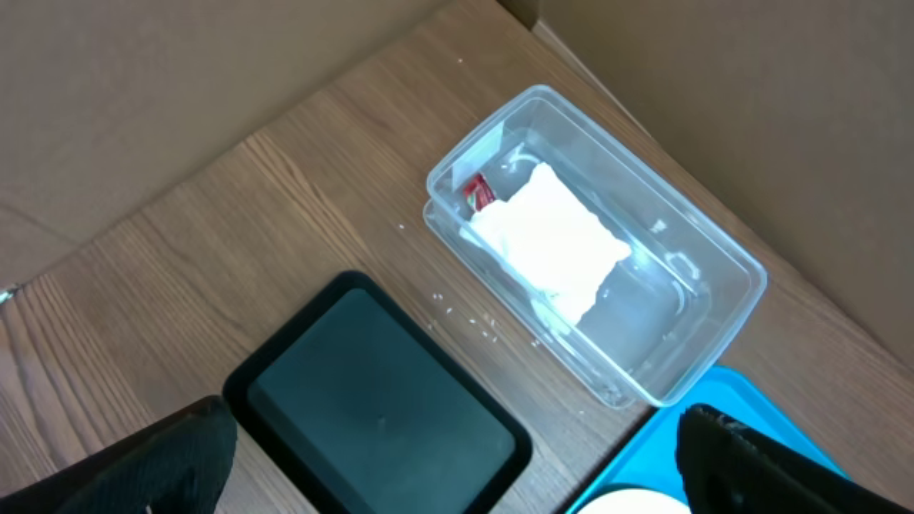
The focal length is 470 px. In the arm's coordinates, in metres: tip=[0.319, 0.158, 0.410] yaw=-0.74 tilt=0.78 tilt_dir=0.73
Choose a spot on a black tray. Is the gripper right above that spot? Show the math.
Black tray: pixel (369, 416)
Where the gripper would land: (416, 414)
Gap right in the image: about -0.049 m
Gap up in the image: about -0.003 m
Image right, in the arm's axes = (cos(yaw), sin(yaw)) = (cos(-0.74), sin(-0.74)) = (0.738, -0.674)
Image up, in the arm's axes = (-sin(yaw), cos(yaw)) = (0.674, 0.738)
Move = gap right * image right + gap up * image up = -0.049 * (0.738, -0.674) + (-0.003) * (0.674, 0.738) = (-0.038, 0.031) m
Goal = tip + move = (0.319, 0.158) + (-0.038, 0.031) = (0.281, 0.189) m
Distance to move = sqrt((-0.038)^2 + 0.031^2) = 0.049 m
Lined up (within 0.02 m)? 0.049 >= 0.02, so no
